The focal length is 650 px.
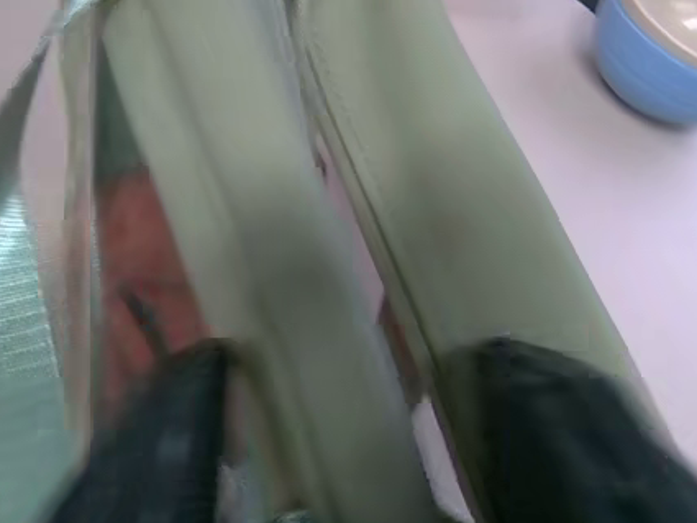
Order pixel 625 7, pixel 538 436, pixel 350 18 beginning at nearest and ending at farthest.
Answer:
pixel 538 436
pixel 350 18
pixel 625 7

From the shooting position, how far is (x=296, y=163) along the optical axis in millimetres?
106

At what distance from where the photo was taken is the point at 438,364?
0.102 meters

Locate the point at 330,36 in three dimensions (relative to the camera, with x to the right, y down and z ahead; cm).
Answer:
(-0.4, -4.5, 13.2)

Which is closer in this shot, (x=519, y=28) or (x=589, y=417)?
(x=589, y=417)

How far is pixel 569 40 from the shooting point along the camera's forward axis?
0.521 metres

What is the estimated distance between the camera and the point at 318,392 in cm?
9.1

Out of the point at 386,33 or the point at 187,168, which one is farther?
the point at 386,33

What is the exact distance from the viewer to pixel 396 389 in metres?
0.091

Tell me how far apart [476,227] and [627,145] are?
1.275 ft

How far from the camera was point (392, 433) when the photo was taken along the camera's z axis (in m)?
0.089

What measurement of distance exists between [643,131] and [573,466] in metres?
0.462

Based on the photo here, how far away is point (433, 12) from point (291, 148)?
0.198ft

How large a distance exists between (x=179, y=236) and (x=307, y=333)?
2.8 cm

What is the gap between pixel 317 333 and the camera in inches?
3.73

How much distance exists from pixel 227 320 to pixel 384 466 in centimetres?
3.2

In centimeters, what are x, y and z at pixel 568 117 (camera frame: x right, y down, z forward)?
(14.8, -9.7, 45.5)

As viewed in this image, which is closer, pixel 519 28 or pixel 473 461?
pixel 473 461

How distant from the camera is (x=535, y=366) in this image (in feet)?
0.285

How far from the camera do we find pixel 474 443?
0.092m

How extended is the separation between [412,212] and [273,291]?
3.3cm

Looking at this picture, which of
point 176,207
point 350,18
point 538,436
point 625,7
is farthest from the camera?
point 625,7

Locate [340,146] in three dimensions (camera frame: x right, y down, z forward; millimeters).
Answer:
(-2, -21, 120)
